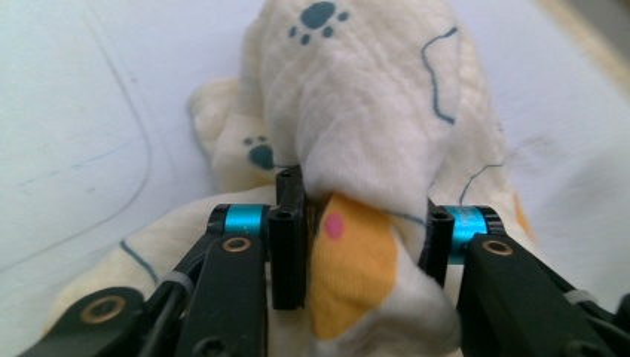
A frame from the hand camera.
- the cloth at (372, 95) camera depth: 7.6cm
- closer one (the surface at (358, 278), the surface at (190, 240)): the surface at (358, 278)
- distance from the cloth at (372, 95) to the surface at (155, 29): 12.4cm
